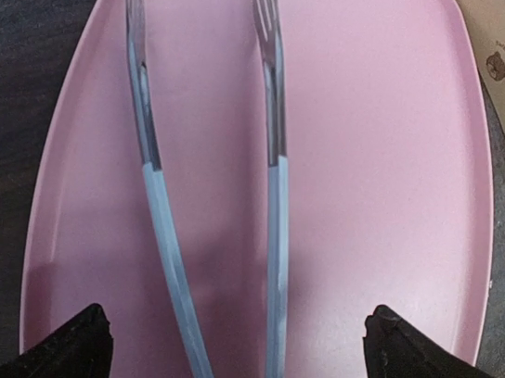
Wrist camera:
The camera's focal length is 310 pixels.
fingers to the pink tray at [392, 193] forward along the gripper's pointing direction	0.057 m
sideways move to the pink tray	Right: 0.074 m
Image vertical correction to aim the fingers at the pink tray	Up
